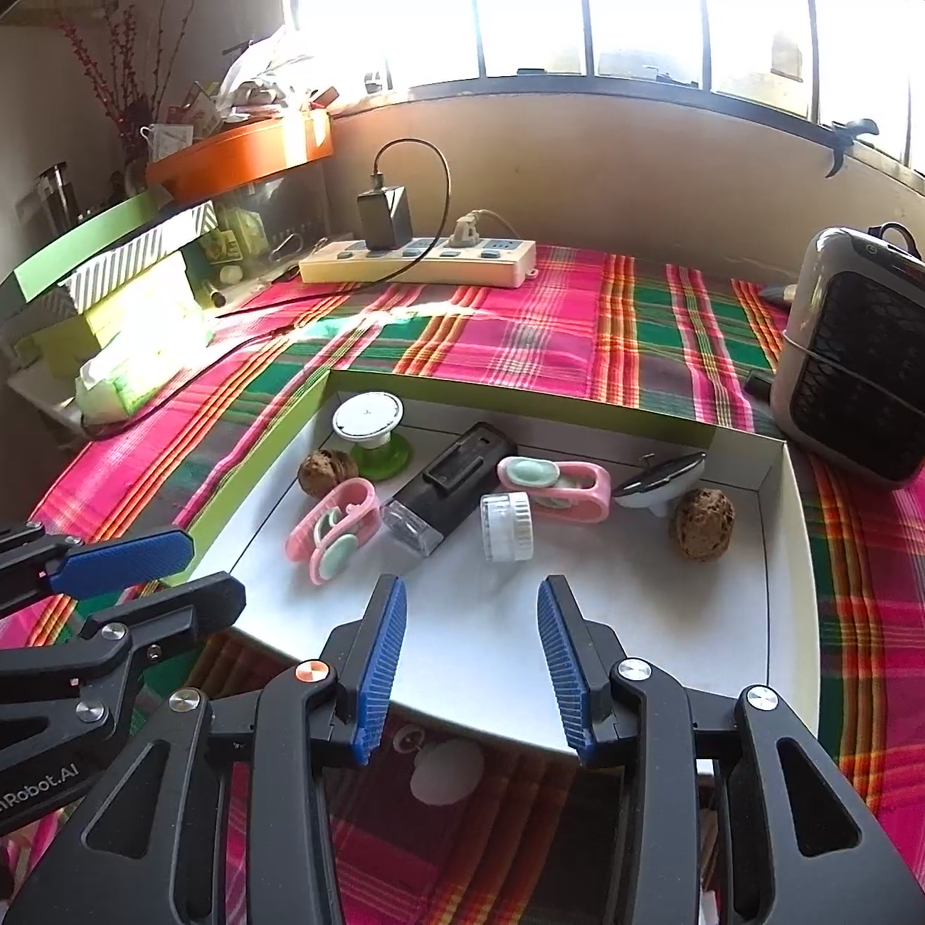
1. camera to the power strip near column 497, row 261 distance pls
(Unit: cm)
I'd say 36.0 cm.
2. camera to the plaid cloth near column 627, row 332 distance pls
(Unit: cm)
I'd say 30.7 cm.
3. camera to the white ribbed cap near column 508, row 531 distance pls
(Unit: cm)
I'd say 16.4 cm.
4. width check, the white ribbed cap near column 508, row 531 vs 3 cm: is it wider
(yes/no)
no
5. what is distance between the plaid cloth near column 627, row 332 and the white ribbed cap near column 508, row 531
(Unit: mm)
Roughly 221 mm.
